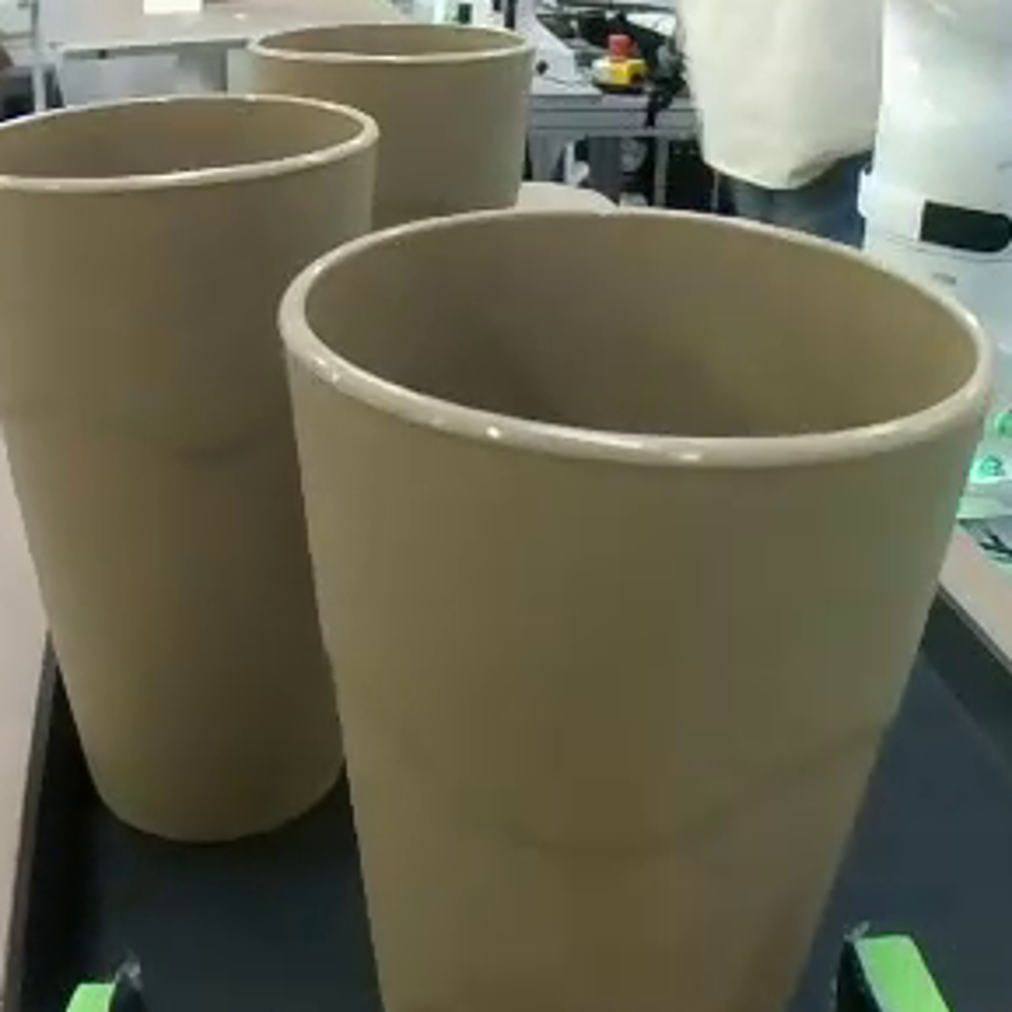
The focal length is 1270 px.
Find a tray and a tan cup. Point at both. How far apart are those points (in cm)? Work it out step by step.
Tray: pixel (992, 849), depth ≈ 29.3 cm
Tan cup: pixel (138, 236), depth ≈ 20.5 cm
Difference in the image plane ≈ 22.2 cm
Depth difference = 29.3 − 20.5 = 8.8 cm
Distance = √(difference in the image plane² + depth difference²) = √(22.2² + 8.8²) = 23.9 cm
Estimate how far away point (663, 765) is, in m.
0.136
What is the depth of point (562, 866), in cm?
14.8
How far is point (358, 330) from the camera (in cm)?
17.2
